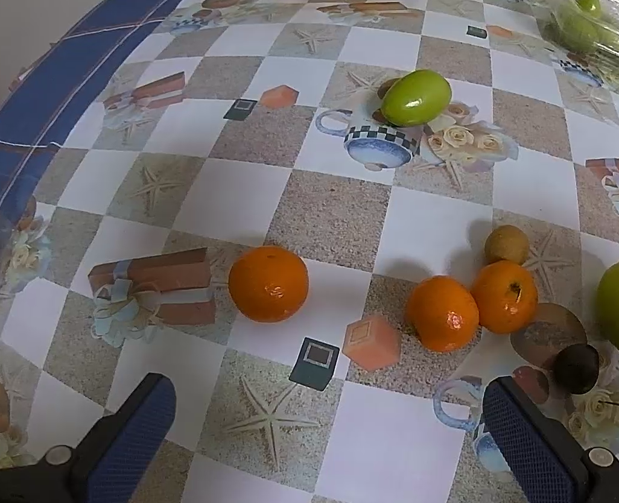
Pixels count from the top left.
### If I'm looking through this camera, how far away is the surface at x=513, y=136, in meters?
0.237 meters

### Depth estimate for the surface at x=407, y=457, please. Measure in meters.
0.158 meters

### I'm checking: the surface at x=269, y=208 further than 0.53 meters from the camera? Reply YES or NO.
NO

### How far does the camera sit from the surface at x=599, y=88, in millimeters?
253 millimeters

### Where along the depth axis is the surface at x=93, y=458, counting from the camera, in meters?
0.064 meters

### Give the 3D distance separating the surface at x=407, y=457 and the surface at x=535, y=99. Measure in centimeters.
28.6 centimeters

